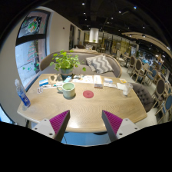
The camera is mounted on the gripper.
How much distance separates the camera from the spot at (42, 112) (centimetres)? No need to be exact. Around 36 cm.
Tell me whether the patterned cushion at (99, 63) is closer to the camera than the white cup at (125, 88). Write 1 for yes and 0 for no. 0
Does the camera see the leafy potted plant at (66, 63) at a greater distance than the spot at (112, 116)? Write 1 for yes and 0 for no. 1
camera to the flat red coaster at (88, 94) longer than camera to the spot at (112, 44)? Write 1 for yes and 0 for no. 0
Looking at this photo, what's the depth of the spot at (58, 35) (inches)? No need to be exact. Around 70 in.
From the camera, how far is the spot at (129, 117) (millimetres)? Around 382 mm.
